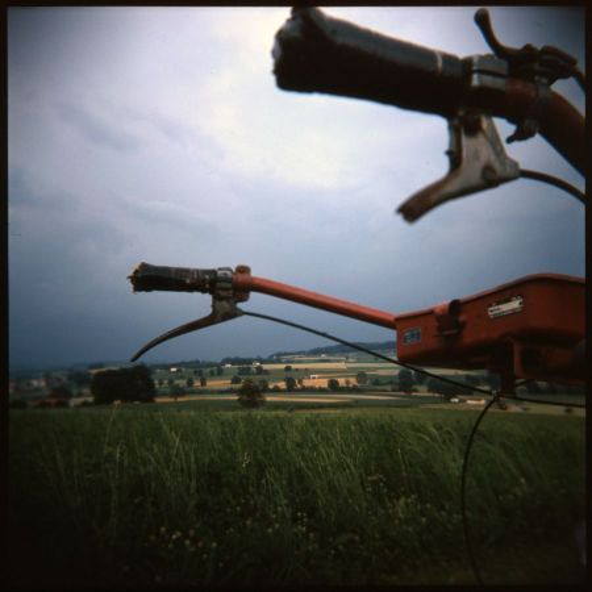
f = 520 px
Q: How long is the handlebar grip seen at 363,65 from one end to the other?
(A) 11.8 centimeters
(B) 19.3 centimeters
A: A
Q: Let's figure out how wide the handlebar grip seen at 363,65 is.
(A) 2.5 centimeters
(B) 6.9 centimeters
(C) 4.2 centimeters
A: C
